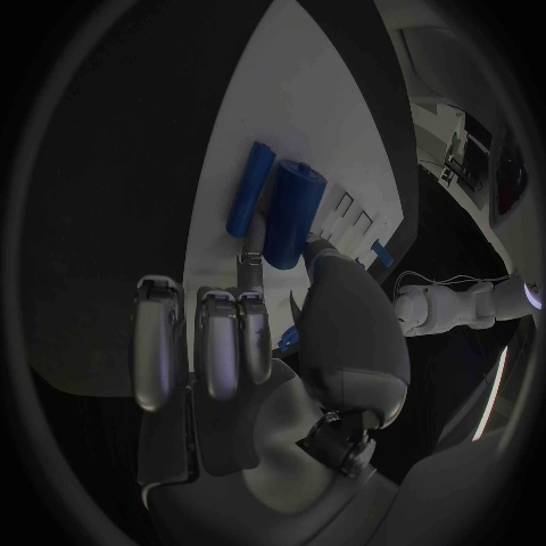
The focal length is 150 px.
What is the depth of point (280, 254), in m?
0.110
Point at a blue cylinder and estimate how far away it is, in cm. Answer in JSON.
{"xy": [298, 190], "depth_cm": 8.5}
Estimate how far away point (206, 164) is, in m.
0.079
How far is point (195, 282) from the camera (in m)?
0.126
